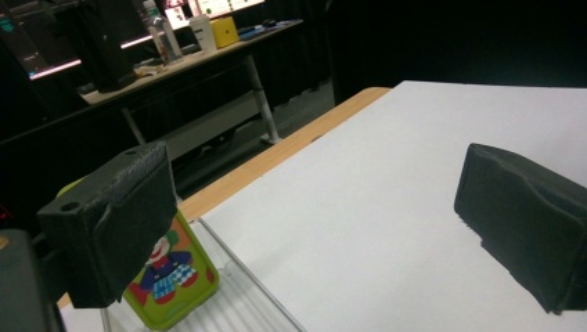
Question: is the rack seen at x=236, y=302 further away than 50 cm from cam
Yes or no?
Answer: No

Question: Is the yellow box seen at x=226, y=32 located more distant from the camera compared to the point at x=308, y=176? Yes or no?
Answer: Yes

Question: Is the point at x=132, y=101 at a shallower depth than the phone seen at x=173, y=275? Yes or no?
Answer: No

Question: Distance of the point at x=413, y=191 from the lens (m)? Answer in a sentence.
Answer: Looking through the camera, the point at x=413, y=191 is about 0.354 m away.

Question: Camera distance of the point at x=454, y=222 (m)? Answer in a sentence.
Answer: The point at x=454, y=222 lies at roughly 0.301 m from the camera.

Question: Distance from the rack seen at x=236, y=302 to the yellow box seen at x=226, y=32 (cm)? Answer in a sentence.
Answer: distance from the yellow box seen at x=226, y=32 to the rack seen at x=236, y=302 is roughly 125.5 cm

